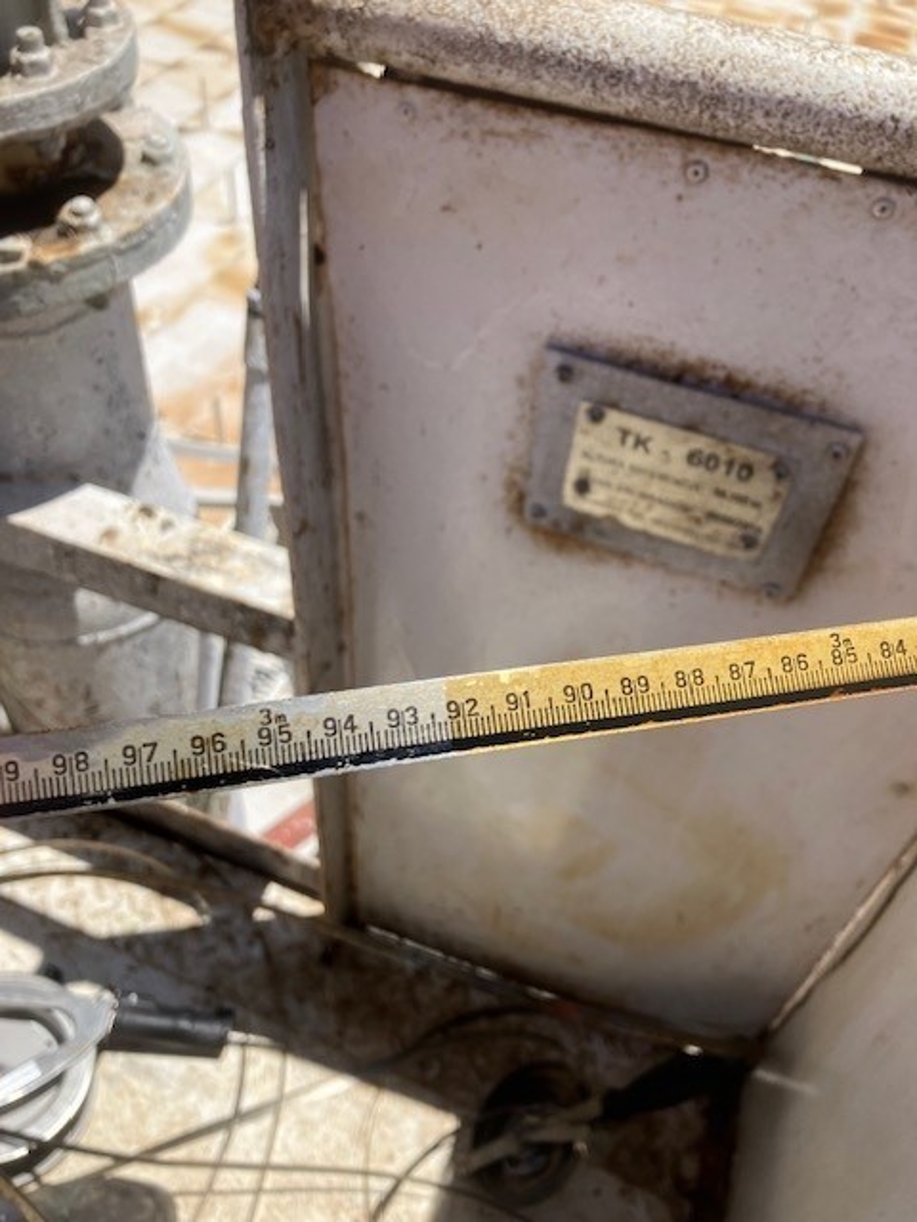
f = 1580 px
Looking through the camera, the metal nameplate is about 29.0 inches away.
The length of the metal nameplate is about 5.5 inches.
